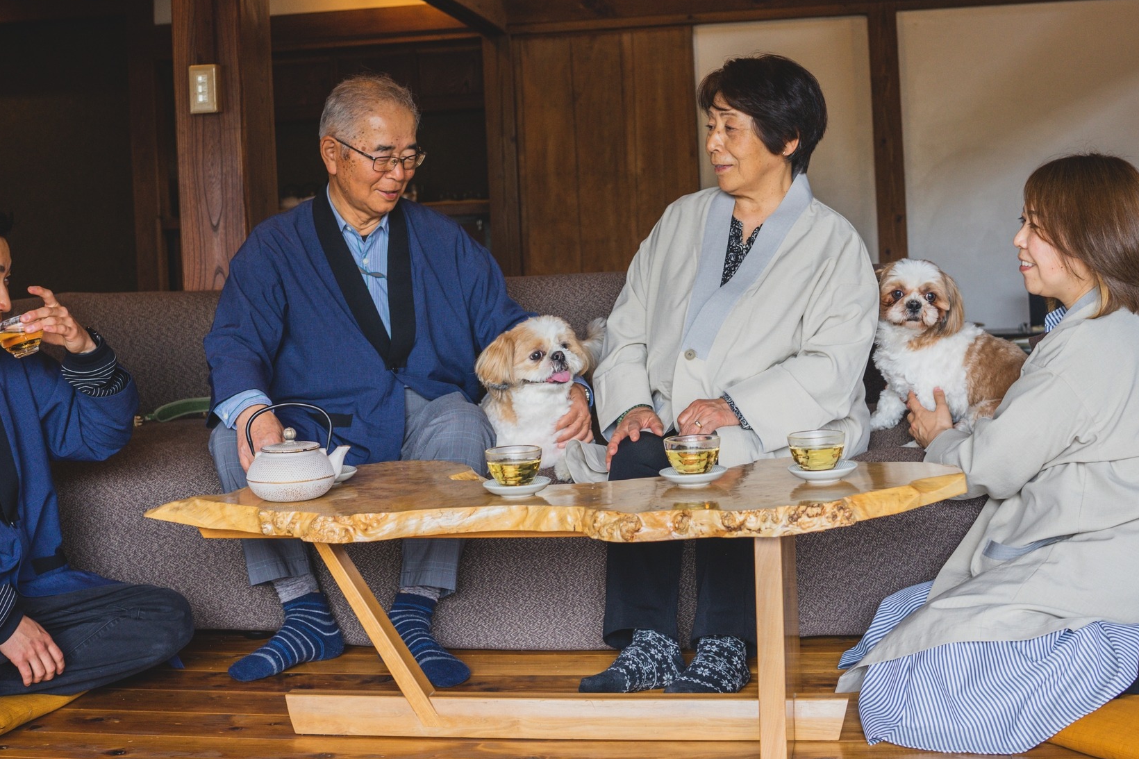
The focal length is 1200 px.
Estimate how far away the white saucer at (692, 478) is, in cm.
194.6
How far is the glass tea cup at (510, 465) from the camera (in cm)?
195.3
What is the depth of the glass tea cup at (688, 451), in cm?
195.3
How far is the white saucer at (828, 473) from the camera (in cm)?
190.1
